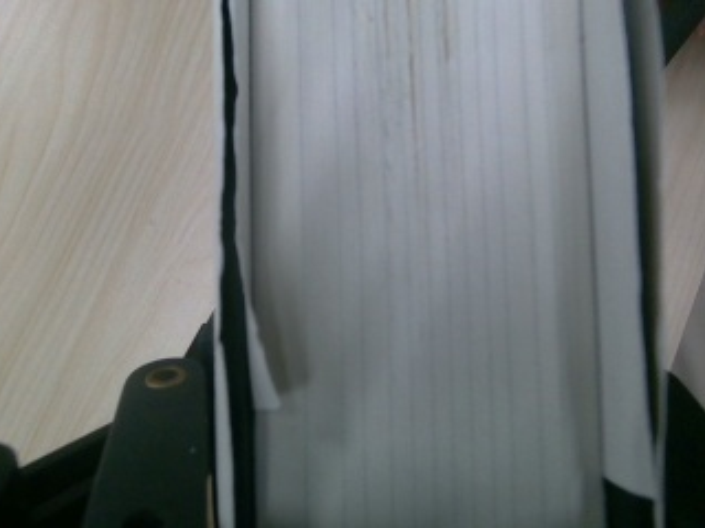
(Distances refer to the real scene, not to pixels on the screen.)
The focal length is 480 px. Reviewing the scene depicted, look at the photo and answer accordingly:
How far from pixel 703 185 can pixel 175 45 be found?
11.75 inches

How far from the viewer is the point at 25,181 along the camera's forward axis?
25.4cm

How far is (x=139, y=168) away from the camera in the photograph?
25.6cm

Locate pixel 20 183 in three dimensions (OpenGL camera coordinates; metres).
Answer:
(-0.184, 0.045, -0.254)

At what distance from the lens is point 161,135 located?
0.849 ft

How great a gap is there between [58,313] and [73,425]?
6.0 cm

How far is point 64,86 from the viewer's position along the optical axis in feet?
0.85

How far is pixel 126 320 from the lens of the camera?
9.75 inches

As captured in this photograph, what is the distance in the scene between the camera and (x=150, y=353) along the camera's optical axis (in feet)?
0.81

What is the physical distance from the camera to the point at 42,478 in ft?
0.19

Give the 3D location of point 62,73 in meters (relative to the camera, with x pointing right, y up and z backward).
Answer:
(-0.164, 0.108, -0.261)

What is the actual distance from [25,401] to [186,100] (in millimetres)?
184

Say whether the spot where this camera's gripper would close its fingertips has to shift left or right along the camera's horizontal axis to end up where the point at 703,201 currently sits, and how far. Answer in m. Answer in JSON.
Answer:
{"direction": "right", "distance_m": 0.182}

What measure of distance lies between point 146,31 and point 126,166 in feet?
0.26

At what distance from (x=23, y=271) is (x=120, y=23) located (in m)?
0.15

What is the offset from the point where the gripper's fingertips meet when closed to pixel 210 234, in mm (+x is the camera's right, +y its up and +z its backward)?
(-80, 24, -140)

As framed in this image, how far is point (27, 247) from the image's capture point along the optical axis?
25.1cm

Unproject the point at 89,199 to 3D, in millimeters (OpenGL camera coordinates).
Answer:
(-144, 36, -254)

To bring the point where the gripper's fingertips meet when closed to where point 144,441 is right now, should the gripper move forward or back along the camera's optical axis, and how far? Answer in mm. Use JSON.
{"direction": "back", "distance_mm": 57}

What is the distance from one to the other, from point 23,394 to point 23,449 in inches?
1.12

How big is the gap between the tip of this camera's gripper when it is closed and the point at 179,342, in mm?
167

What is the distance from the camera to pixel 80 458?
62mm
